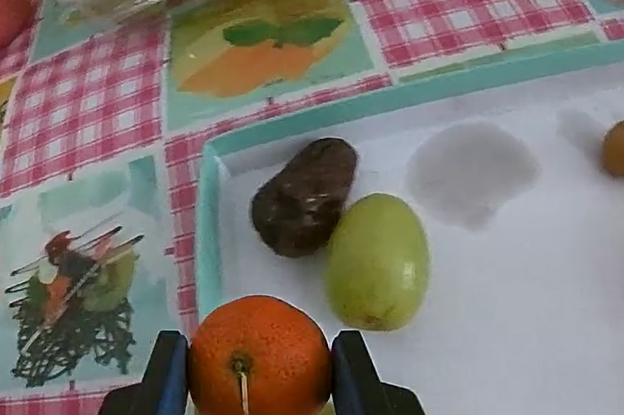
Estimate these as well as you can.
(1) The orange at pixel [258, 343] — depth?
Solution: 11.3 cm
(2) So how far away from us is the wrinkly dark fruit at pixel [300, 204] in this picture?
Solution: 19.3 cm
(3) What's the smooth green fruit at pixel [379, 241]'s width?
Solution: 3.6 cm
